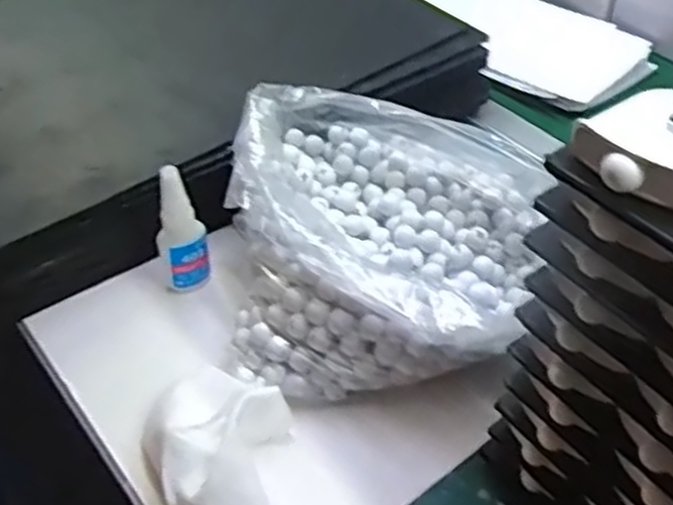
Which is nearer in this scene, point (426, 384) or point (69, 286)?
point (426, 384)

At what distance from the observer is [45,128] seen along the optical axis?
25.37 inches

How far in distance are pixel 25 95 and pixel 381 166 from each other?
323 mm

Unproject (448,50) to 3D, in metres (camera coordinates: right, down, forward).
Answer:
(0.107, -0.191, 0.719)

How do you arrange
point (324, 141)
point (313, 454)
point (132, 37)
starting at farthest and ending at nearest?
point (132, 37) > point (324, 141) > point (313, 454)

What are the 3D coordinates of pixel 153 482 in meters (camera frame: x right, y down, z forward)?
(-0.106, 0.134, 0.460)

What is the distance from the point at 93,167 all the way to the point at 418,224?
0.841 ft

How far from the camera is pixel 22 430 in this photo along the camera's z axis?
1.11 m

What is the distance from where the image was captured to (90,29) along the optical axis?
0.78m

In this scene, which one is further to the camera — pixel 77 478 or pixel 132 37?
pixel 77 478

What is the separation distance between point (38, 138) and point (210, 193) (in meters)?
0.15

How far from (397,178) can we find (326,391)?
7.22 inches

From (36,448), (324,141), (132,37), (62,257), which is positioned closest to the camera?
(62,257)

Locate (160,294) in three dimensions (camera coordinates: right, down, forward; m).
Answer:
(-0.136, 0.033, 0.608)

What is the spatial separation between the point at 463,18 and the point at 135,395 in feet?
1.95

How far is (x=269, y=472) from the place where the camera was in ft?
1.56

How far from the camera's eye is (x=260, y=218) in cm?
51.6

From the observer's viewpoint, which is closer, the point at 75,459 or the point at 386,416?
the point at 386,416

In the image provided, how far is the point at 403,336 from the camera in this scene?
47.9 cm

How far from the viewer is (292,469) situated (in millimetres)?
482

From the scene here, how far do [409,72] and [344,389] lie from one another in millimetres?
330

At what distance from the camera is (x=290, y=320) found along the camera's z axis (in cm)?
49.7

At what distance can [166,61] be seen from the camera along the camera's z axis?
78.4cm
